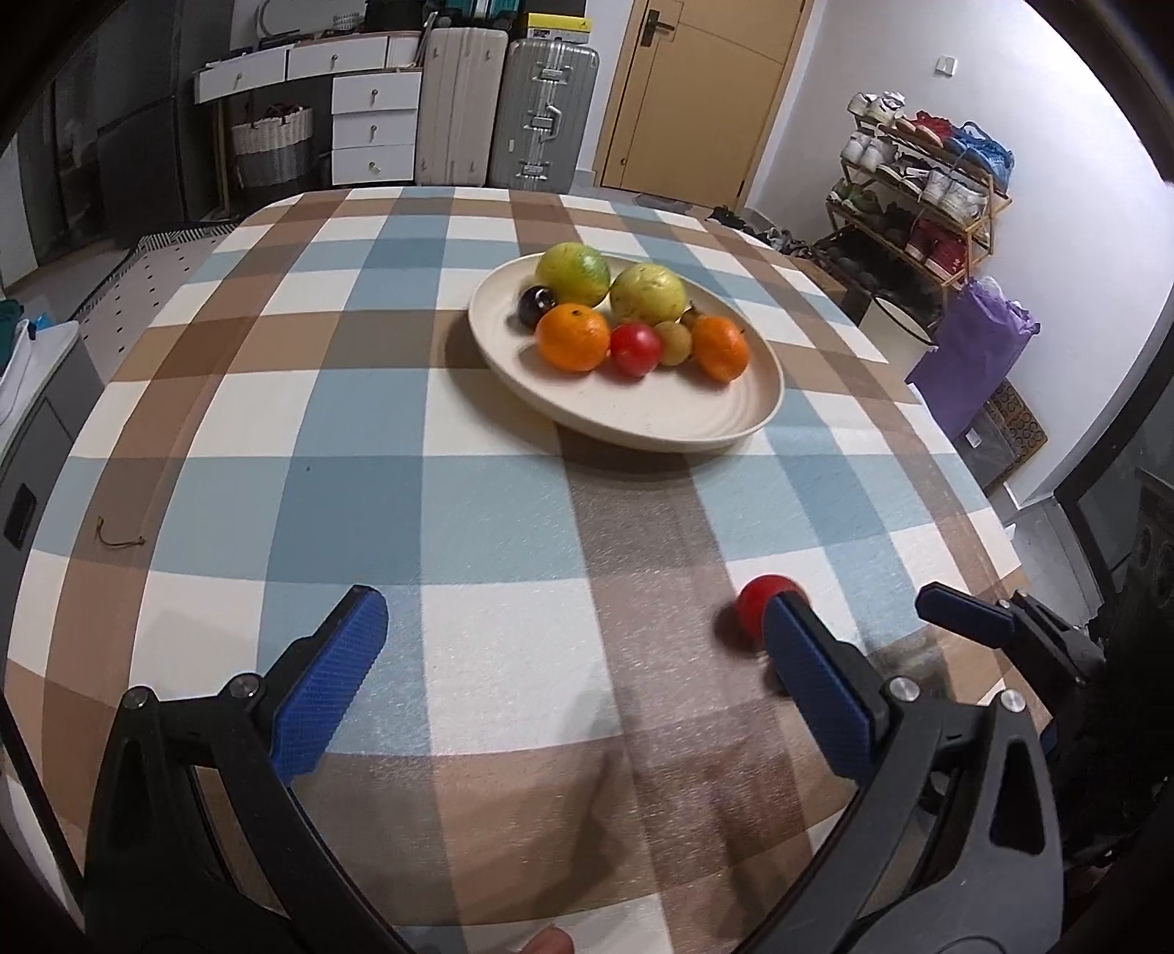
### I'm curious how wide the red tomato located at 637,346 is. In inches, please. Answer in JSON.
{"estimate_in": 1.2}

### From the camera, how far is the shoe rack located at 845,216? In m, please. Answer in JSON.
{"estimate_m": 1.396}

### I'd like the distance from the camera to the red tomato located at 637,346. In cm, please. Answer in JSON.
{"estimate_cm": 25.4}

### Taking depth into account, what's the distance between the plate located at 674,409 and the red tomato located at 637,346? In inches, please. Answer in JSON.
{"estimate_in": 1.7}

